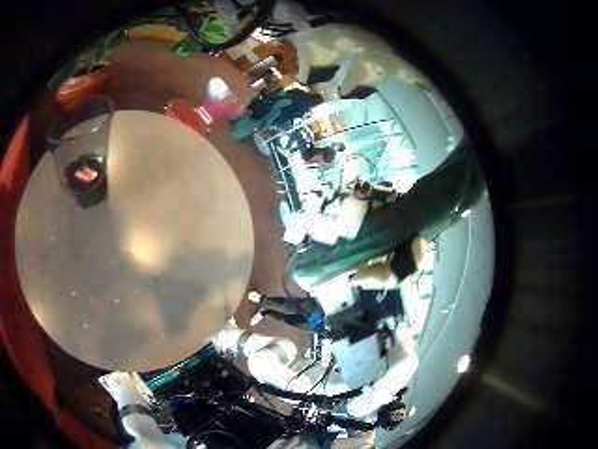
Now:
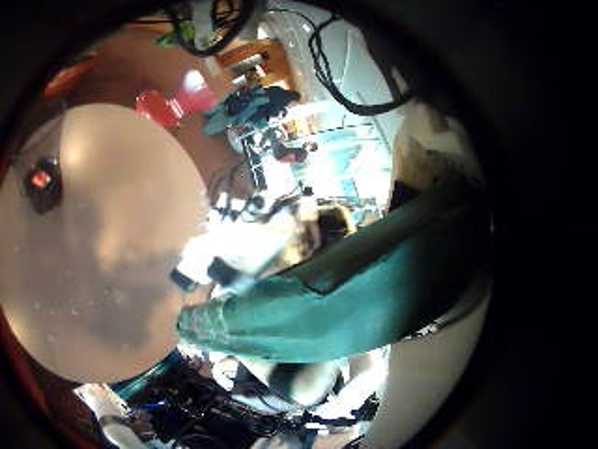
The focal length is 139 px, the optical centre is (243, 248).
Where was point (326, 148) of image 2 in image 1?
[352, 147]
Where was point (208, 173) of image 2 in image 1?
[241, 175]
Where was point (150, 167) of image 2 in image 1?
[192, 169]
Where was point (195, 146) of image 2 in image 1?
[224, 151]
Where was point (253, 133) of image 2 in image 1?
[279, 136]
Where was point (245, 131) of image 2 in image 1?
[272, 134]
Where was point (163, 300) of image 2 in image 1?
[207, 293]
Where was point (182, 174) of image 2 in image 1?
[221, 176]
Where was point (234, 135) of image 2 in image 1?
[261, 139]
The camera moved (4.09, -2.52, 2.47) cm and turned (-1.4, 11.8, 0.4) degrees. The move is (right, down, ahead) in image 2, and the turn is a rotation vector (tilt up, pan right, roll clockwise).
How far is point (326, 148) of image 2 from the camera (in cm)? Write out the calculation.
Match in image 1: (352, 147)
Lens distortion: too large to triangulate
Estimated depth ≈ 277.9 cm
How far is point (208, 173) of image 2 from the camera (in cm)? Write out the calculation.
Match in image 1: (241, 175)
Lens distortion: too large to triangulate
Estimated depth ≈ 179.1 cm
